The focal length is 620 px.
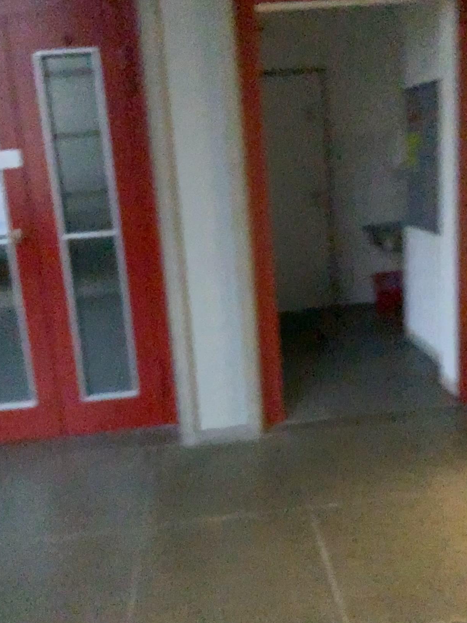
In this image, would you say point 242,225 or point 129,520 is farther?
point 242,225

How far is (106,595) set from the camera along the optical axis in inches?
85.1

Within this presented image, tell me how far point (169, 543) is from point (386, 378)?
1897 millimetres

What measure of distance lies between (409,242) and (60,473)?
2.74 m

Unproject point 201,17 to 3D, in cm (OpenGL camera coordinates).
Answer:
(-14, 130, -271)

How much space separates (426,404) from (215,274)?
139cm

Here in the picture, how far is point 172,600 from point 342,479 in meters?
0.94

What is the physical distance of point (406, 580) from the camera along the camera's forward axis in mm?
2089

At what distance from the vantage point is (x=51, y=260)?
318cm

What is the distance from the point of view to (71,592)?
219cm

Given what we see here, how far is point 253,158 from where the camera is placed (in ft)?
9.74

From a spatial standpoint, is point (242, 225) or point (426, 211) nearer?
point (242, 225)

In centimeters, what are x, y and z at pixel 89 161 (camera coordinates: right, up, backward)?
(-72, 75, -310)

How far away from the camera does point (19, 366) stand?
10.9 feet

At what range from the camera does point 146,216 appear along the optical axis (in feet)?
10.3

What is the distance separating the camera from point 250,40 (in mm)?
2829

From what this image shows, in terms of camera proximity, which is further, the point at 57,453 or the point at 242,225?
the point at 57,453

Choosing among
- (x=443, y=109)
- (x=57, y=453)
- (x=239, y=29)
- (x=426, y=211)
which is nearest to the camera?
(x=239, y=29)

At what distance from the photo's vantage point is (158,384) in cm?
337

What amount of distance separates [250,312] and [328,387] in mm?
985

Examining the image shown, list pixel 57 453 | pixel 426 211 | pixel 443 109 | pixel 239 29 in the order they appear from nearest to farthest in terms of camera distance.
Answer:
pixel 239 29
pixel 57 453
pixel 443 109
pixel 426 211

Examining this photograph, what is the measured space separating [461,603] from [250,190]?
191cm

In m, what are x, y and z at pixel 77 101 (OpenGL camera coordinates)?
(-0.76, 1.02, -3.01)
